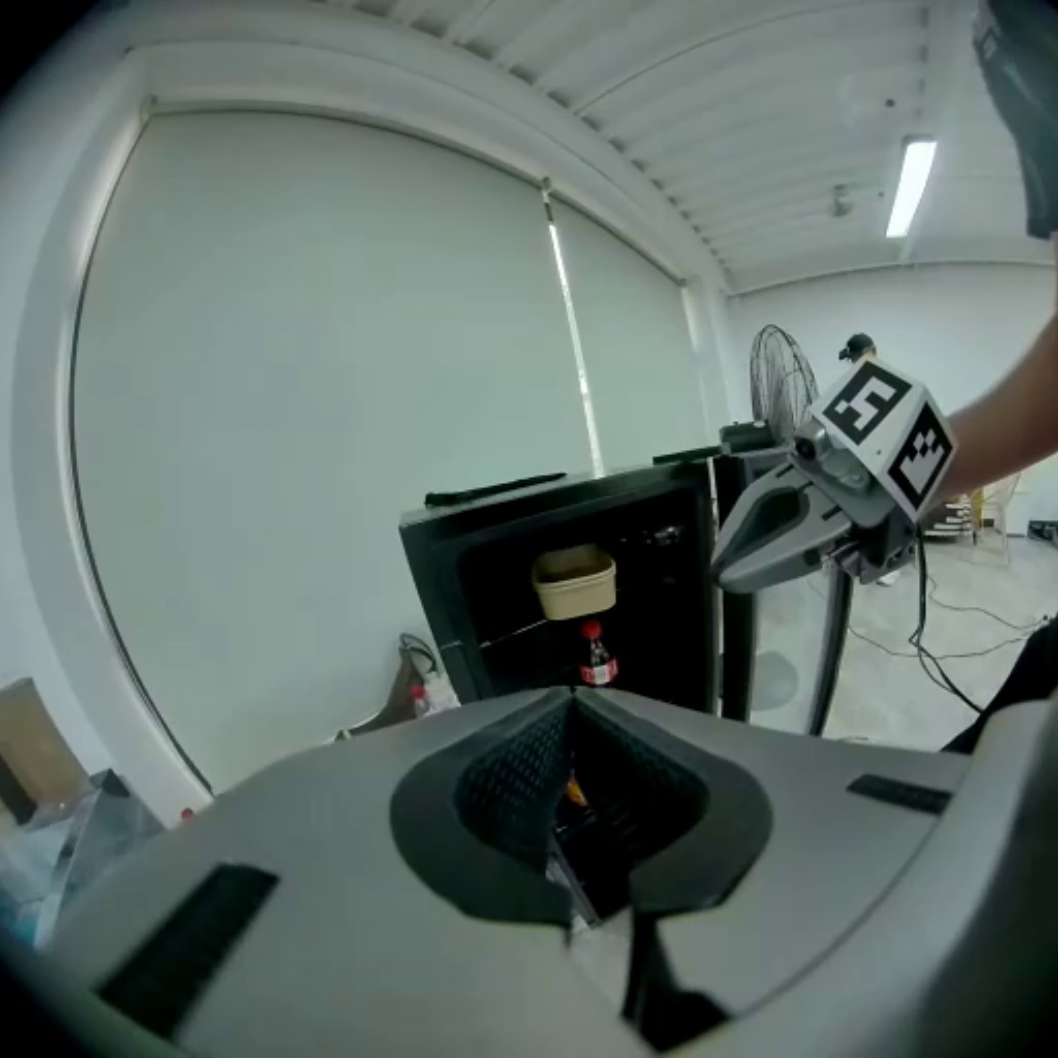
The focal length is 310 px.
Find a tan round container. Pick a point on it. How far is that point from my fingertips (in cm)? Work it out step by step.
Where the fingertips would meet: pixel (588, 673), depth ≈ 11.0 cm
Tan round container: pixel (577, 583), depth ≈ 38.6 cm
Ahead = object depth − fingertip depth = 38.6 − 11.0 = 27.6 cm
Right of the fingertips ≈ 0.5 cm
Down from the fingertips ≈ 1.3 cm
Total distance = √(ahead² + right² + down²) = √(27.6² + 0.5² + 1.3²) = 27.6 cm
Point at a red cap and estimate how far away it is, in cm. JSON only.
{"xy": [592, 629], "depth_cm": 47.1}
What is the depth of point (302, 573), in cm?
67.7
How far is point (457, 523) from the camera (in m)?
0.253
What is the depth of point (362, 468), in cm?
79.7
